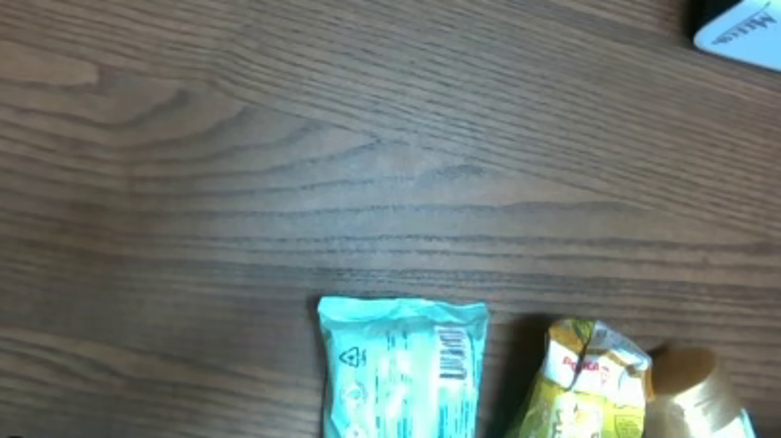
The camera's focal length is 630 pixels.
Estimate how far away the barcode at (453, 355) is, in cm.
29.0
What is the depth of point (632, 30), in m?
0.331
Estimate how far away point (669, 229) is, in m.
0.339
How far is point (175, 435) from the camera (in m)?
0.294
